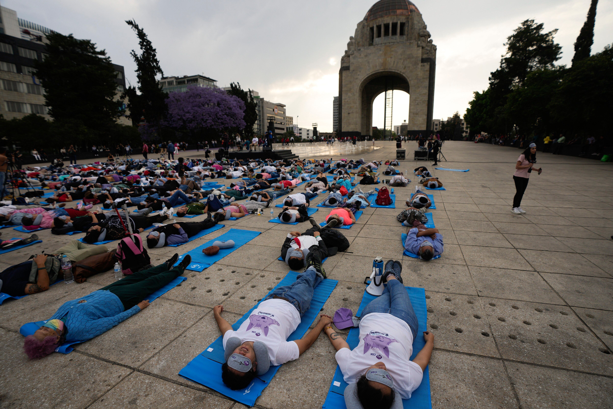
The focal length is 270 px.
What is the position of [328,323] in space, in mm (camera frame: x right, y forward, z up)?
(271, 3373, -1495)

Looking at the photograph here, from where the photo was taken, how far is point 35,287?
173 inches

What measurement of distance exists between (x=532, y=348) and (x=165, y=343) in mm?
4234

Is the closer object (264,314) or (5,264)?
(264,314)

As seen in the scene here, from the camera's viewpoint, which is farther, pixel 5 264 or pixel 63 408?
pixel 5 264

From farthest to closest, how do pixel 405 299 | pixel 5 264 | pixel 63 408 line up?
pixel 5 264 → pixel 405 299 → pixel 63 408

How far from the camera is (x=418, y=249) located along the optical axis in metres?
5.28

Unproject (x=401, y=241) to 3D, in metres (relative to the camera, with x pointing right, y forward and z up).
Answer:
(2.17, 6.08, -0.85)

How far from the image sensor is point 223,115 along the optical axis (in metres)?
39.5

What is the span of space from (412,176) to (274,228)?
10568mm

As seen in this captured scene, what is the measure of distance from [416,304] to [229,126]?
136 ft

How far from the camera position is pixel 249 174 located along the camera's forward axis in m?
16.1

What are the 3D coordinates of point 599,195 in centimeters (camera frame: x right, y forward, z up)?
(1041, 949, 32)

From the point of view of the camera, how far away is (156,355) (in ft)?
10.1

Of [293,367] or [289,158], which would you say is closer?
[293,367]

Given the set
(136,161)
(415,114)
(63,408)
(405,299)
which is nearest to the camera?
(63,408)

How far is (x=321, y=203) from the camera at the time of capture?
997cm

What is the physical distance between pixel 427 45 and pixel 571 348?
61326mm

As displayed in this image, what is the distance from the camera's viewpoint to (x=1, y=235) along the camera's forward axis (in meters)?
7.47

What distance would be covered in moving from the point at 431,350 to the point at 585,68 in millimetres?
26233

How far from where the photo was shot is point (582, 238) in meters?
5.89

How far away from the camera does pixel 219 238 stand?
6.74m

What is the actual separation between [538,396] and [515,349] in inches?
23.4
